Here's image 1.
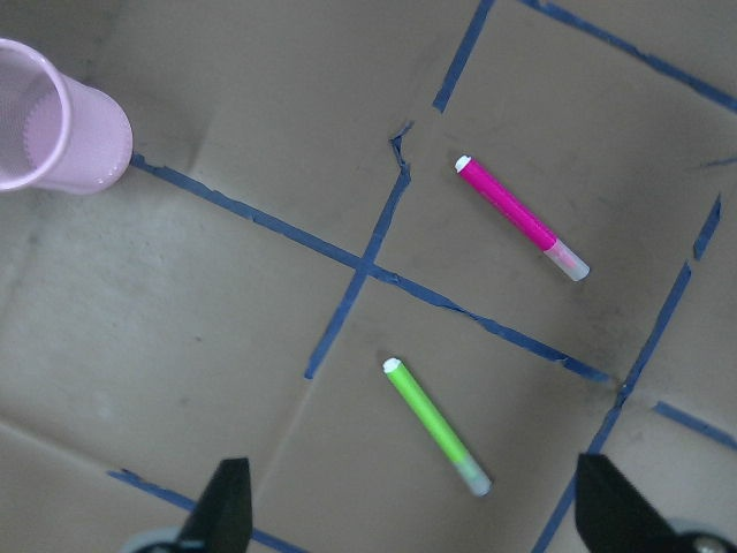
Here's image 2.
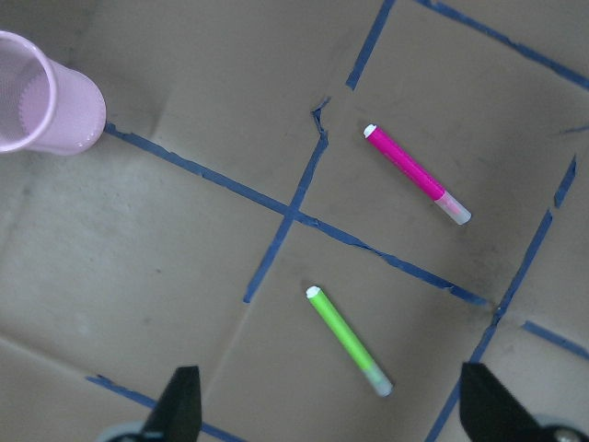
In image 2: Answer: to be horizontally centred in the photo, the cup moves right.
